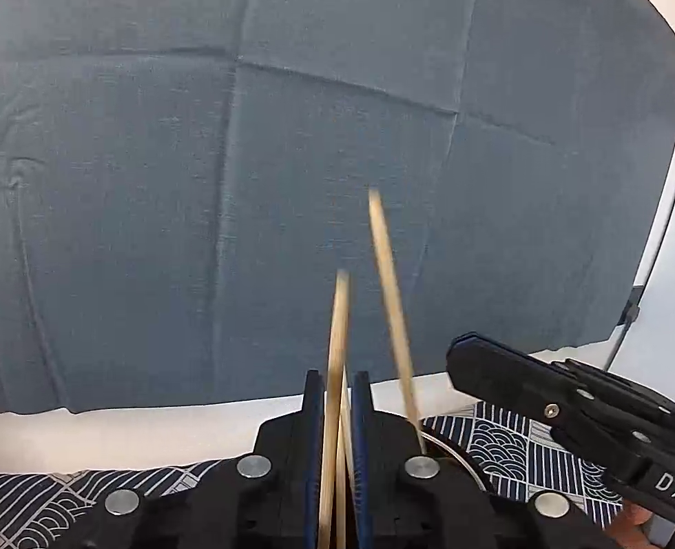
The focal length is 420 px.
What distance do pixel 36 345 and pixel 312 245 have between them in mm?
259

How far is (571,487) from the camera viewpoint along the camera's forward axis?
37.6 centimetres

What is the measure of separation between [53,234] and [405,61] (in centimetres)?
31.3

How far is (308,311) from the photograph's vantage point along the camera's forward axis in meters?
0.393

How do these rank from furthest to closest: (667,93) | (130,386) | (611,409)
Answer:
1. (667,93)
2. (130,386)
3. (611,409)

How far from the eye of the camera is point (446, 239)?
42.7cm

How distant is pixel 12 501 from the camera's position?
0.224m

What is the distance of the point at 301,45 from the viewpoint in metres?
0.284

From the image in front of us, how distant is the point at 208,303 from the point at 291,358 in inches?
4.25

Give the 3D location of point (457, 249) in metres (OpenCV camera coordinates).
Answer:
(0.127, -0.027, 0.440)

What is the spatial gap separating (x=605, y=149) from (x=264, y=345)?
1.716 feet

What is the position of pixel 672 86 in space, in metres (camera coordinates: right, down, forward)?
(0.609, -0.343, 0.533)

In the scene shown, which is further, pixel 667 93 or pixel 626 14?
pixel 667 93

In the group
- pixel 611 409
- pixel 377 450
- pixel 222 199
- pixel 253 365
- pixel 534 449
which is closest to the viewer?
pixel 377 450

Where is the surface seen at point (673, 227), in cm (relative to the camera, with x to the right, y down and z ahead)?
(71.6, -10.1, 69.3)

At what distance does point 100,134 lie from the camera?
9.88 inches

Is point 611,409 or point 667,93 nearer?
point 611,409

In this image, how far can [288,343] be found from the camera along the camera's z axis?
401 mm

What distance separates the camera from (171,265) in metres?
0.316

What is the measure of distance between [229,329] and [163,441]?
124 mm

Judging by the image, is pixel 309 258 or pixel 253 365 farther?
pixel 253 365

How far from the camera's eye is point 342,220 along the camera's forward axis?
36.5 cm

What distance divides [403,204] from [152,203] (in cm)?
22.0
